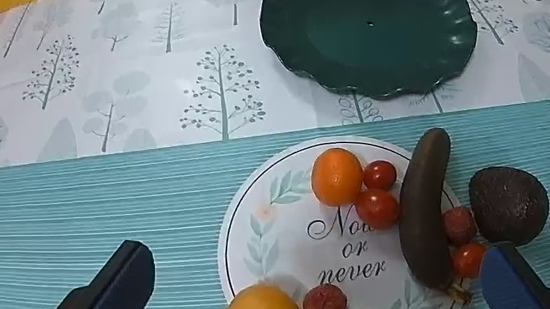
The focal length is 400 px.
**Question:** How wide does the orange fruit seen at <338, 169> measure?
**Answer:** 4 cm

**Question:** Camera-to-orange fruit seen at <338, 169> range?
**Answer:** 30 cm

